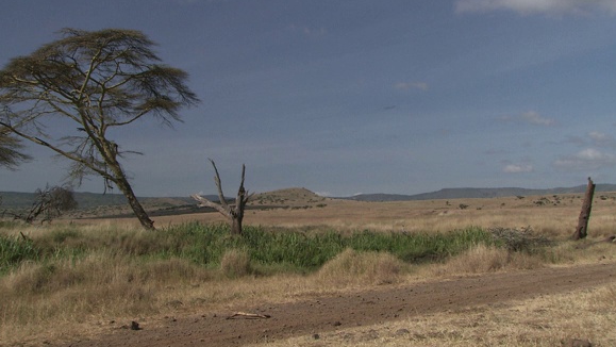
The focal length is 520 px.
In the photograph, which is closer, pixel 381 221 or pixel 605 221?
pixel 605 221

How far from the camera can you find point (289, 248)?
50.2ft

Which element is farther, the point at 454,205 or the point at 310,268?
the point at 454,205

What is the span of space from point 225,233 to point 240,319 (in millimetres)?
10727

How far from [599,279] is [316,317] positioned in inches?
283

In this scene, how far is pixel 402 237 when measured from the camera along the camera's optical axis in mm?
18269

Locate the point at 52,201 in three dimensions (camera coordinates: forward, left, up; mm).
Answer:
(28147, 13927, -1542)

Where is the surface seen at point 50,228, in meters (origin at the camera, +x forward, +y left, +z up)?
(17.02, 8.49, -1.81)

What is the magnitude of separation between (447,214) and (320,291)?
39.4 meters

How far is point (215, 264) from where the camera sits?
13.4 meters

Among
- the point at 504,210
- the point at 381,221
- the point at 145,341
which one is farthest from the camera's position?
the point at 504,210

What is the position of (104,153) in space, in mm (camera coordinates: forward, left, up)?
(21342, 8409, 812)

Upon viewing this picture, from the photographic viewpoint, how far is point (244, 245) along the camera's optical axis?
15681 millimetres

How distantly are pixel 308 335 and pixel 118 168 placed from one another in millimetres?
16568

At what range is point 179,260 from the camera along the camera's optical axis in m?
12.6

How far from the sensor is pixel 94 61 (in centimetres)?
2069

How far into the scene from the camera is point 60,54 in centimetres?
2003

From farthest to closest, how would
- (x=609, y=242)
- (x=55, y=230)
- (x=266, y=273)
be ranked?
(x=609, y=242) → (x=55, y=230) → (x=266, y=273)

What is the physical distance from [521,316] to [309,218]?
37343mm

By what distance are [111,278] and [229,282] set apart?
8.50 ft

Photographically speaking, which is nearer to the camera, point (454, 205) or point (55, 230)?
point (55, 230)

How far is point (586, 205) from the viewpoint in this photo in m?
23.8

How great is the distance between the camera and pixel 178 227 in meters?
19.3
